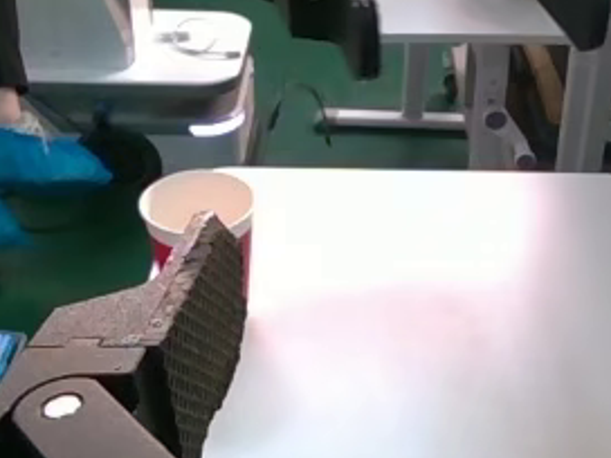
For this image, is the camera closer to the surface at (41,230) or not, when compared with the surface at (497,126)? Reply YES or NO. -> NO.
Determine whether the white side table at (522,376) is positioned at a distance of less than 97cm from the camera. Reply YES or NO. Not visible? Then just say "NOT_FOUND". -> YES.
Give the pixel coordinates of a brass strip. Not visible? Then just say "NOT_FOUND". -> NOT_FOUND
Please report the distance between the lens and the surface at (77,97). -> 225cm.
